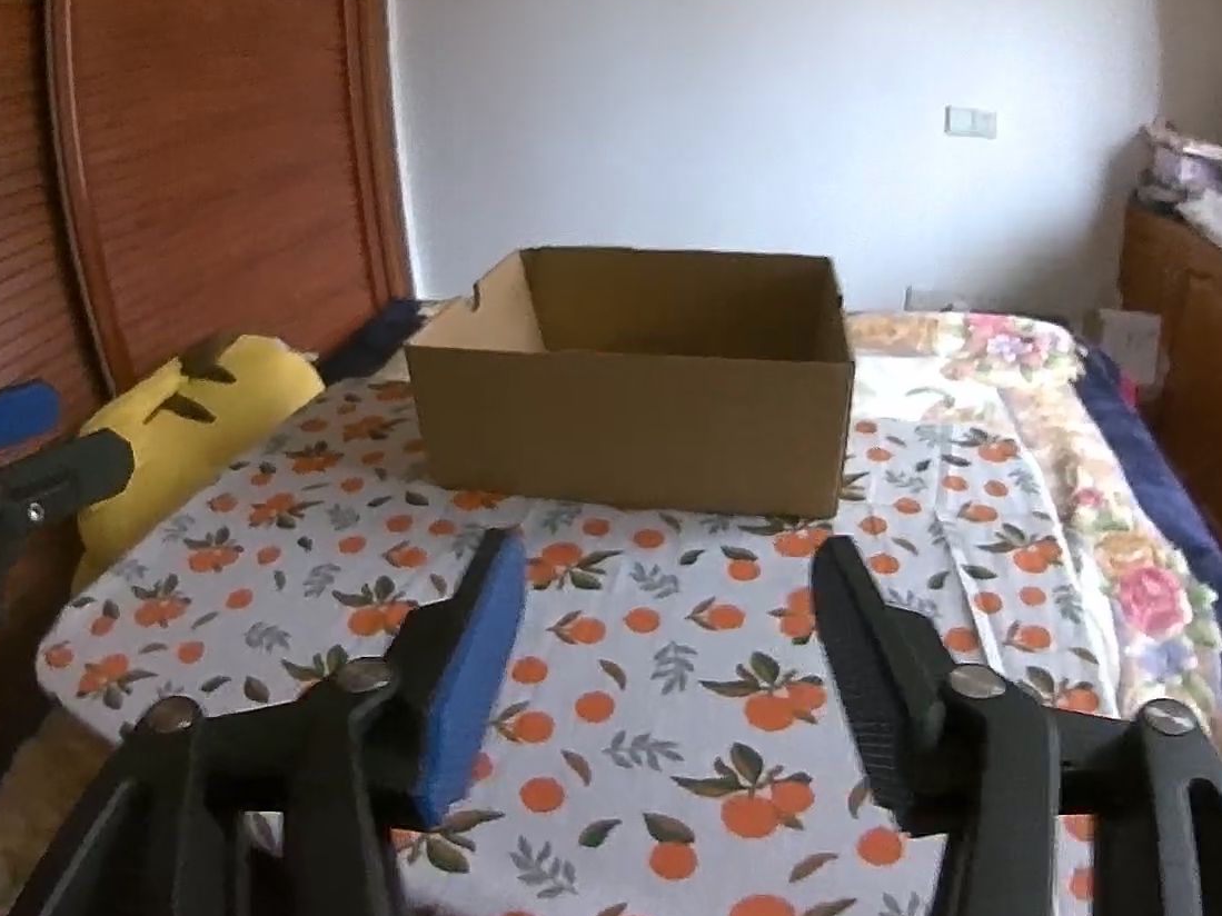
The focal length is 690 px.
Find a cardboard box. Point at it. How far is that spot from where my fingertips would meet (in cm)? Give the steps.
Where the fingertips would meet: at (672, 556), depth ≈ 12.9 cm
Cardboard box: at (614, 377), depth ≈ 43.0 cm
Ahead = object depth - fingertip depth = 43.0 - 12.9 = 30.1 cm
Right of the fingertips ≈ -3.4 cm
Down from the fingertips ≈ -3.0 cm
Straight-line distance = √(ahead² + right² + down²) = √(30.1² + (-3.4)² + (-3.0)²) = 30.4 cm
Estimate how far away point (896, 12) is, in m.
1.798
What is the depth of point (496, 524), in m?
0.465
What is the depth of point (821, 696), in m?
0.324
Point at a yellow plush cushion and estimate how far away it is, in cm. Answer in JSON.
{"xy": [181, 452], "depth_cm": 64.3}
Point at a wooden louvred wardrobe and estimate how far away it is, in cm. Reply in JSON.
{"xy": [138, 46], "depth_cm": 65.9}
